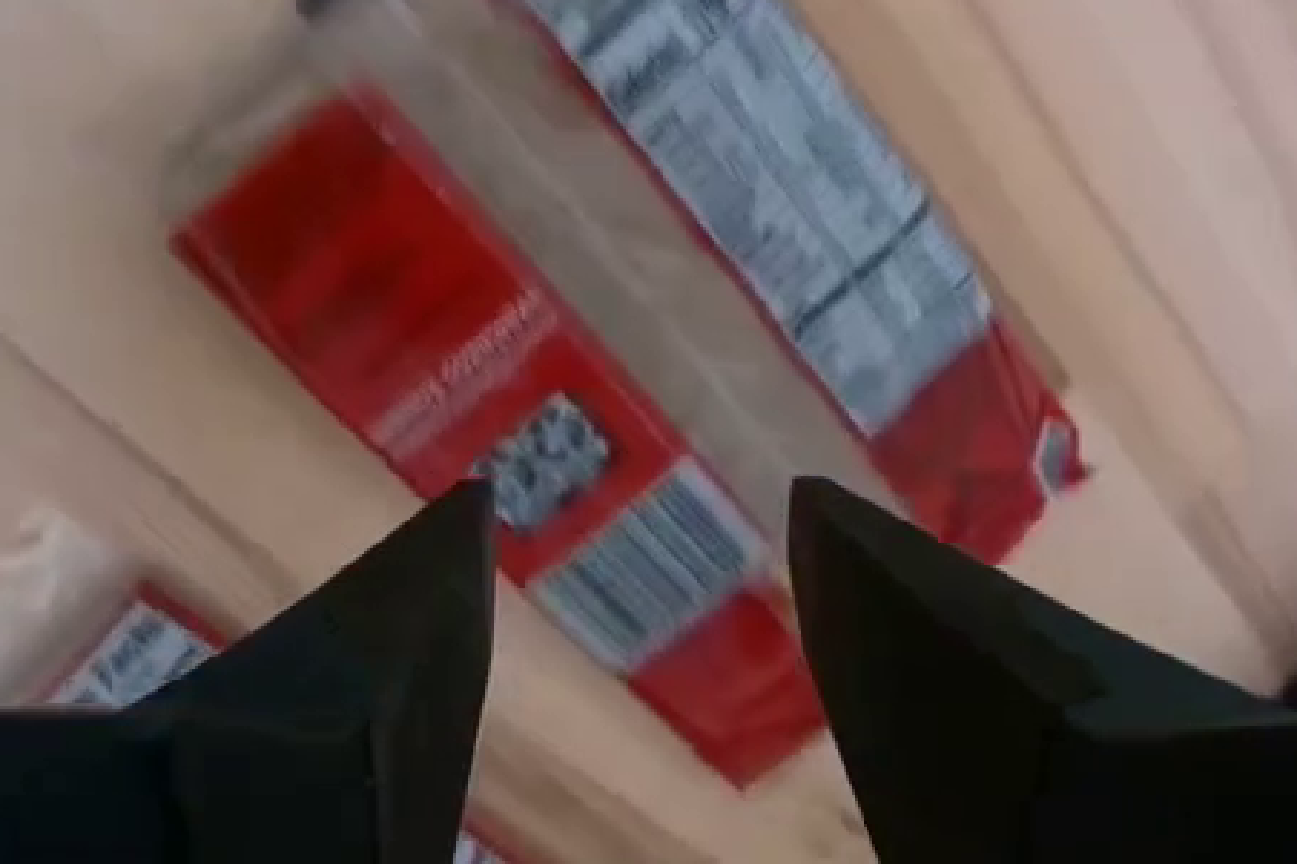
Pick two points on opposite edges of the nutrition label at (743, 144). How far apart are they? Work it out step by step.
True size ≈ 3.6 cm
Endpoints: (678, 198), (833, 71)
Apparent size = √((833 - 678)² + (198 - 71)²) = 200 px
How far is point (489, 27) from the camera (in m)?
0.145
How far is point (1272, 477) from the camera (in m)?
0.223
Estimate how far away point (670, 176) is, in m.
0.156
